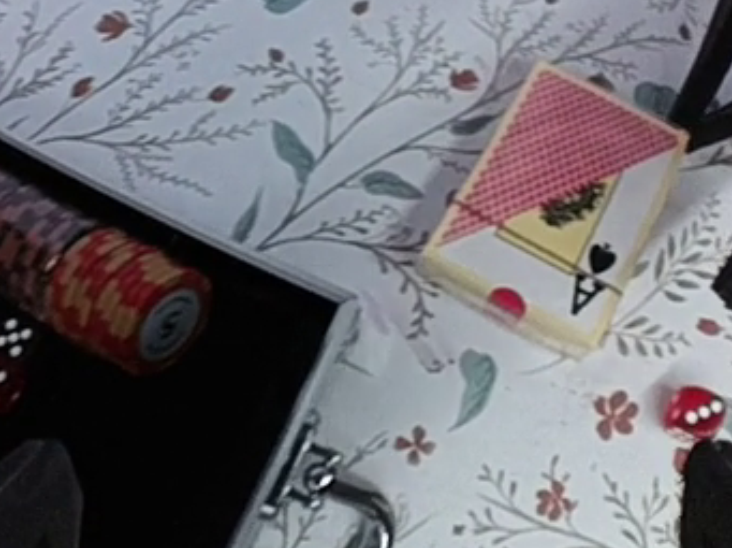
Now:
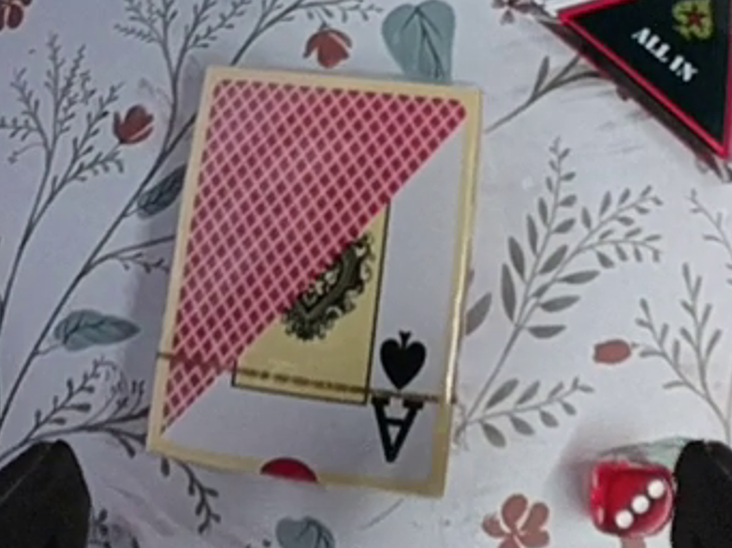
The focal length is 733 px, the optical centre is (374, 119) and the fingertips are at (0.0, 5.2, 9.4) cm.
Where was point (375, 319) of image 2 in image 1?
[593, 230]
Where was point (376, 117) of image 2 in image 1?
[629, 125]
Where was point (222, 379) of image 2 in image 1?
[489, 229]
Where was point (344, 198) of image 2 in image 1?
[597, 159]
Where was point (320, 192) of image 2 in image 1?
[585, 150]
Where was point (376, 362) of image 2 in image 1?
[586, 253]
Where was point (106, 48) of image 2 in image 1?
[459, 28]
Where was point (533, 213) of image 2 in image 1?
[688, 226]
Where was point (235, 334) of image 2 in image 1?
[507, 207]
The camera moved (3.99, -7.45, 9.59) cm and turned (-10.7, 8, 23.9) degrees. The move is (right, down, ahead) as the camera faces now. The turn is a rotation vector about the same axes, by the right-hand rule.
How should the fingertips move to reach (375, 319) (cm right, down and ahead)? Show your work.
In image 1: (593, 230)
Lens distortion: small
With the camera's turn undone = (593, 230) rotated by (10.7, -8, -23.9) degrees = (485, 20)
Shift in y = 20 − 319 = -299 px
Pixels from centre = 20 − 119 = -99 px
Depth = (focal length × move down − pixels from centre × move ahead) / shift = (733 × (-7.45) − (-99) × 9.59) / (-299) = (-5460.85 − (-949.41)) / (-299) = -4511.44 / (-299) = 15.1 cm
Right of the camera = (x − centre x) × depth / focal length = (375 − 374) × 15.1 / 733 = 0.0 cm
Down from the camera = (y − centre y) × depth / focal length = (319 − 119) × 15.1 / 733 = 4.1 cm
From the fingertips = (right, down, depth) − fingertips = (0.0, 4.1, 15.1) − (0.0, 5.2, 9.4) = (0.0, -1.1, 5.7) cm
Between the fingers? no
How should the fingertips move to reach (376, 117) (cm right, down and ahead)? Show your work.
In image 1: (629, 125)
Lens distortion: small
With the camera's turn undone = (629, 125) rotated by (10.7, -8, -23.9) degrees = (480, -90)
Shift in y = -90 − 117 = -207 px
Pixels from centre = -90 − 119 = -209 px
Depth = (focal length × move down − pixels from centre × move ahead) / shift = (733 × (-7.45) − (-209) × 9.59) / (-207) = (-5460.85 − (-2004.31)) / (-207) = -3456.54 / (-207) = 16.7 cm
Right of the camera = (x − centre x) × depth / focal length = (376 − 374) × 16.7 / 733 = 0.0 cm
Down from the camera = (y − centre y) × depth / focal length = (117 − 119) × 16.7 / 733 = 0.0 cm
From the fingertips = (right, down, depth) − fingertips = (0.0, 0.0, 16.7) − (0.0, 5.2, 9.4) = (0.0, -5.2, 7.3) cm
Between the fingers? no
